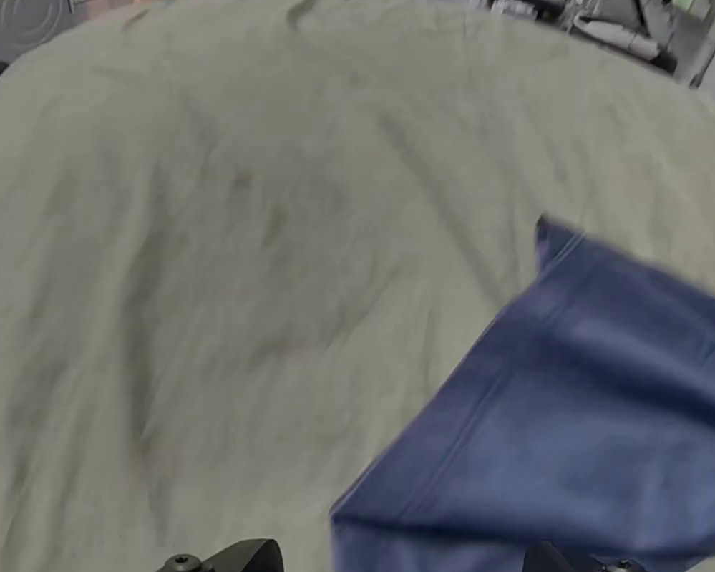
Operator: How far does the camera sit from the spot at pixel column 597, row 463?
Robot: 5.3 inches
Operator: What distance separates the spot at pixel column 295, row 223 from the camera?
Robot: 8.5 inches
Operator: Give the depth of the spot at pixel column 336, row 212 relative to the camera.
Robot: 8.7 inches
